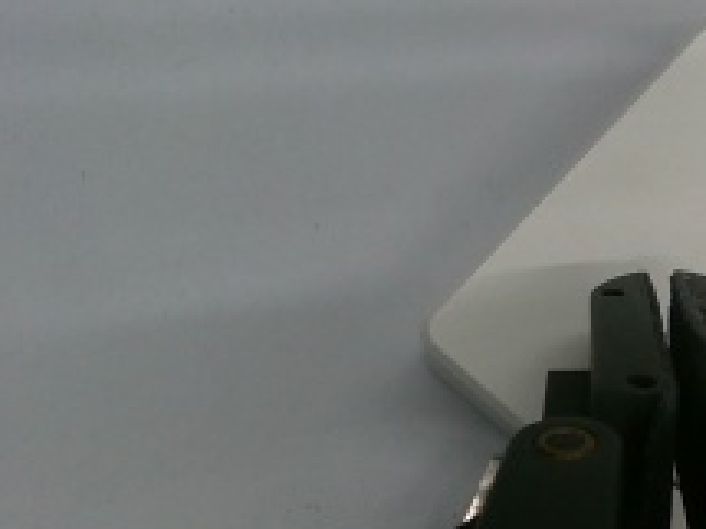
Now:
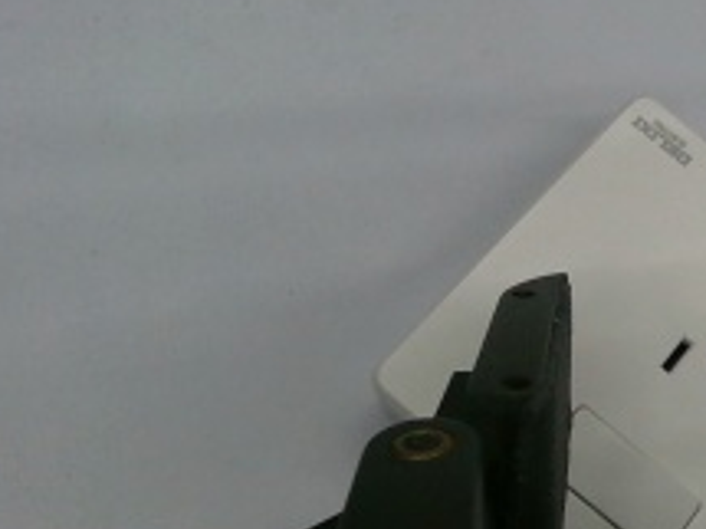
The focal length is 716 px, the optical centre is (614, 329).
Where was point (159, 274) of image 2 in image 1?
[162, 204]
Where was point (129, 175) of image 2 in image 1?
[123, 85]
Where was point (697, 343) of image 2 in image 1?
out of view
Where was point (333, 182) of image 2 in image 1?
[364, 98]
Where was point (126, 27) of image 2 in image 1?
out of view
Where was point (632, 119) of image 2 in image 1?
out of view
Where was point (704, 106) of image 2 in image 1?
out of view
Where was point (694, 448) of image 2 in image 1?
out of view
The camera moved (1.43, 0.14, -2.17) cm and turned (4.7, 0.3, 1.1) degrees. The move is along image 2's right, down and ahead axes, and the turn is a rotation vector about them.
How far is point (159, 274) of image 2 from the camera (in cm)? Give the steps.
In image 1: (162, 204)
Lens distortion: small
With the camera's turn undone = (162, 204) rotated by (-4.7, -0.3, -1.1) degrees = (160, 272)
Disparity in y = 272 − 274 = -2 px, too small to triangulate
Depth ≈ 14.9 cm
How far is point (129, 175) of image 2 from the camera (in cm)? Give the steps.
In image 1: (123, 85)
Lens distortion: small
With the camera's turn undone = (123, 85) rotated by (-4.7, -0.3, -1.1) degrees = (125, 157)
Disparity in y = 157 − 175 = -18 px
Pixels from centre = 157 − 329 = -172 px
Depth = (focal length × move down − pixels from centre × move ahead) ÷ disparity = (716 × 0.14 − (-172) × (-2.17)) ÷ (-18) = (100.24 − 373.24) ÷ (-18) = -273 ÷ (-18) = 15.2 cm
